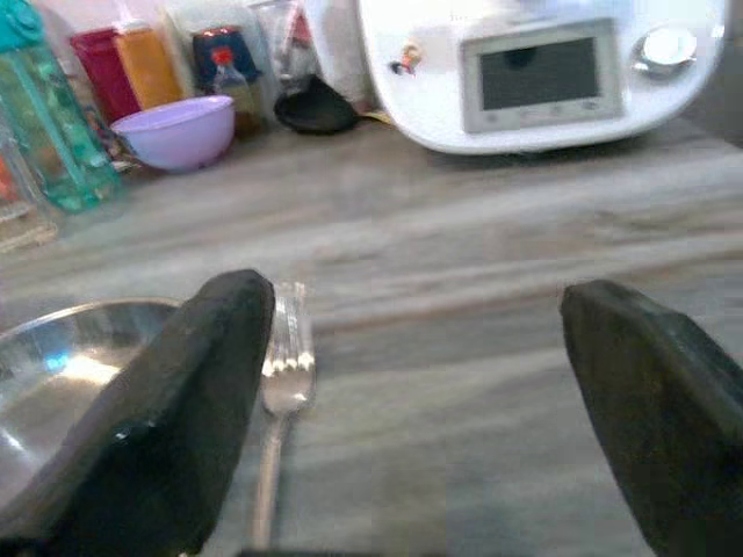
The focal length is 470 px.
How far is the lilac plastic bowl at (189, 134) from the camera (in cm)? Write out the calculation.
Real size ≈ 11.5 cm
Endpoints: (131, 149), (234, 123)
Size in the image = √((234 − 131)² + (149 − 123)²) = 106 px
Distance = focal length × real size / size in the image = 470 × 11.5 / 106 = 51.0 cm
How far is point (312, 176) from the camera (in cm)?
45.3
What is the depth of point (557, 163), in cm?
37.5
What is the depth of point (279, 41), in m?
0.602
